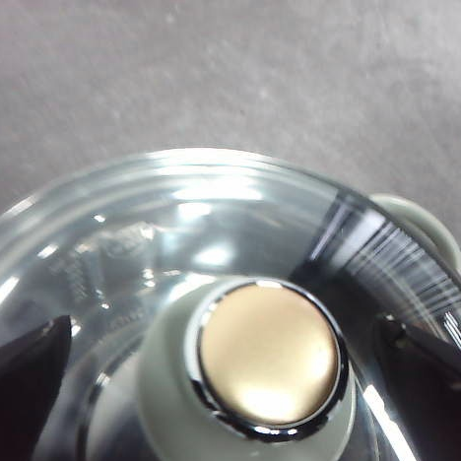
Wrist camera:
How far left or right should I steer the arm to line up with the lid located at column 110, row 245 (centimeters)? Looks like 5.4 centimeters left.
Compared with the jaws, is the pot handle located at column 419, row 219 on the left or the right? My answer: right.
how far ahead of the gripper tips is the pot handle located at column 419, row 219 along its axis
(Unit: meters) About 0.132 meters along the axis.
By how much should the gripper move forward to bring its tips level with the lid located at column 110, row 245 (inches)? Approx. 3.3 inches.
